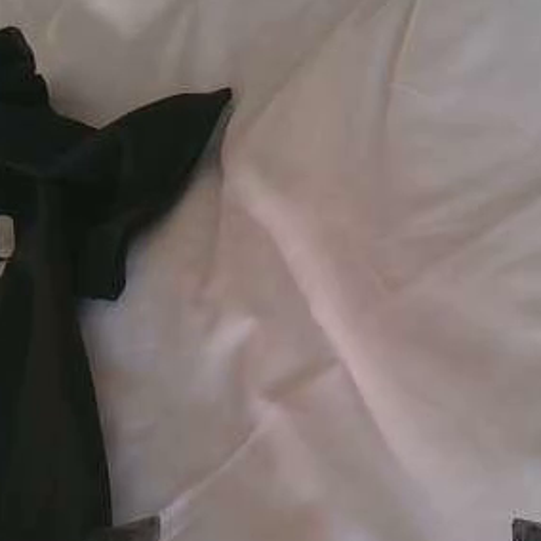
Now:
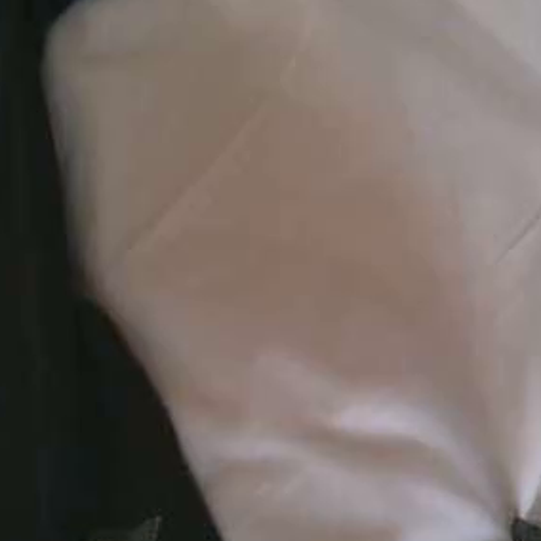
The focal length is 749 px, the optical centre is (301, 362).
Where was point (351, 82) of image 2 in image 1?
[289, 491]
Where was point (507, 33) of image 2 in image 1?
[431, 494]
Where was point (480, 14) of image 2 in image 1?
[411, 467]
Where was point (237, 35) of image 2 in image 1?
[197, 403]
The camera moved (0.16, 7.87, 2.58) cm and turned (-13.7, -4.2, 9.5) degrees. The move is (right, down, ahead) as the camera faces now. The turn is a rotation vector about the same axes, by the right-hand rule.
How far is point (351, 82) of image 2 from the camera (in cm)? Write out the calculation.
Same point in image 1: (289, 491)
Lens distortion: small
Corrected for the turn = (289, 491) rotated by (13.7, 4.2, -9.5) degrees = (350, 307)
Disparity in y = 307 - 82 = 225 px
Pixels from centre = 307 - 362 = -55 px
Depth = (focal length * move down - pixels from centre * move ahead) / disparity = (749 * 7.87 - (-55) * 2.58) / 225 = (5894.63 - (-141.9)) / 225 = 6036.53 / 225 = 26.8 cm
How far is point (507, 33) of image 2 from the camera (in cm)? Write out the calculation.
Same point in image 1: (431, 494)
Lens distortion: small
Corrected for the turn = (431, 494) rotated by (13.7, 4.2, -9.5) degrees = (492, 287)
Disparity in y = 287 - 33 = 254 px
Pixels from centre = 287 - 362 = -75 px
Depth = (focal length * move down - pixels from centre * move ahead) / disparity = (749 * 7.87 - (-75) * 2.58) / 254 = (5894.63 - (-193.5)) / 254 = 6088.13 / 254 = 24.0 cm
